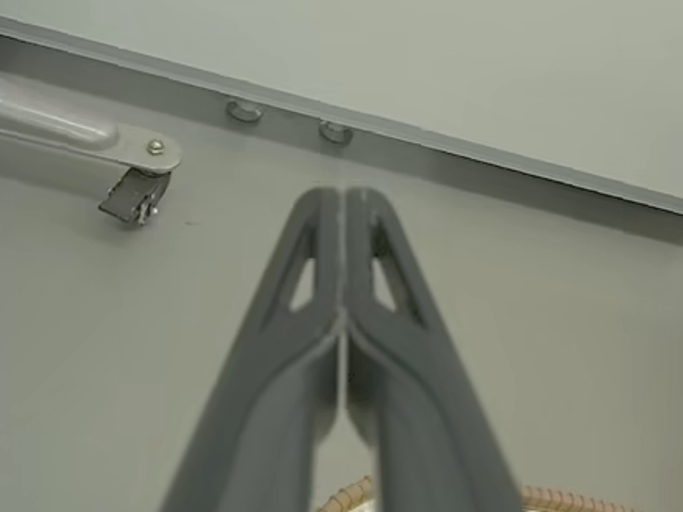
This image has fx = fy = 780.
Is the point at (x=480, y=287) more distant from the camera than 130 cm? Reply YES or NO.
NO
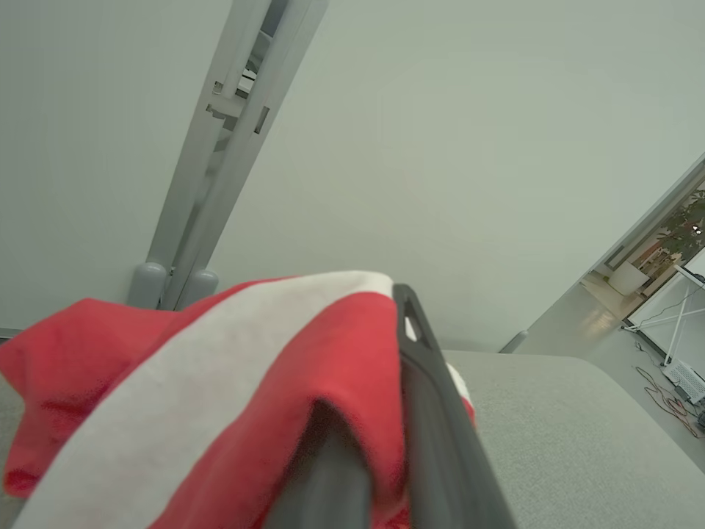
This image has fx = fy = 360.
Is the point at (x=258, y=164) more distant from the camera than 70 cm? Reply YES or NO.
NO
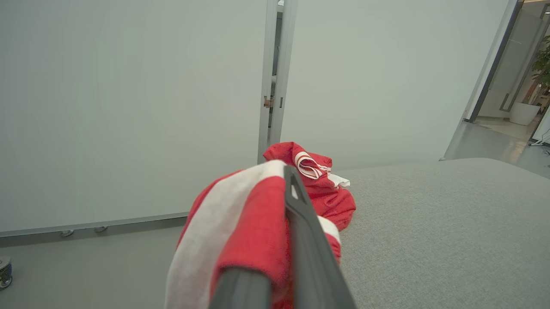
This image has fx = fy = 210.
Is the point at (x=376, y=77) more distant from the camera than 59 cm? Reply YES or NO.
YES
